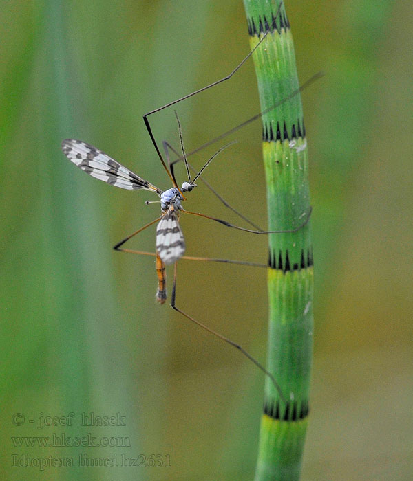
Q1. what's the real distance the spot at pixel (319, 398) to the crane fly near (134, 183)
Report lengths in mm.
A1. ~30 millimetres

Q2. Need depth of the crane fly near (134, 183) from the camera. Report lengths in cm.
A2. ~5.9 centimetres

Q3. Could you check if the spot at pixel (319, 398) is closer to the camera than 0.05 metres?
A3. no

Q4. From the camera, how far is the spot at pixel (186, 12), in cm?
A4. ~5.5 centimetres

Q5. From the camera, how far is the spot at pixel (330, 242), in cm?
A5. ~5.2 centimetres

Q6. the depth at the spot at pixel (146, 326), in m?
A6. ~0.060 metres

